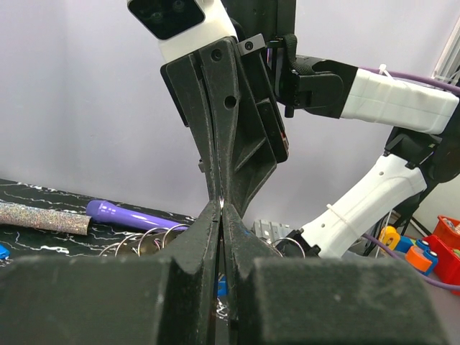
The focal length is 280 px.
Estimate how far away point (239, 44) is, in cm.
19.6
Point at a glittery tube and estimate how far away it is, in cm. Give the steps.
Pixel: (13, 213)
Edge pixels: (42, 228), (45, 209)
Apparent size = √((45 − 42)² + (228 − 209)²) = 19 px
Actual size ≈ 3.8 cm
Distance = focal length × actual size / apparent size = 280 × 3.8 / 19 = 56.0 cm
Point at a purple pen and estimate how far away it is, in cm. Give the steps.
Pixel: (103, 211)
Edge pixels: (86, 208), (178, 224)
Apparent size = √((178 − 86)² + (224 − 208)²) = 93 px
Actual size ≈ 20.0 cm
Distance = focal length × actual size / apparent size = 280 × 20.0 / 93 = 60.2 cm
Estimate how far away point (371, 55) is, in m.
0.594
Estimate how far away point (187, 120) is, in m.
0.198
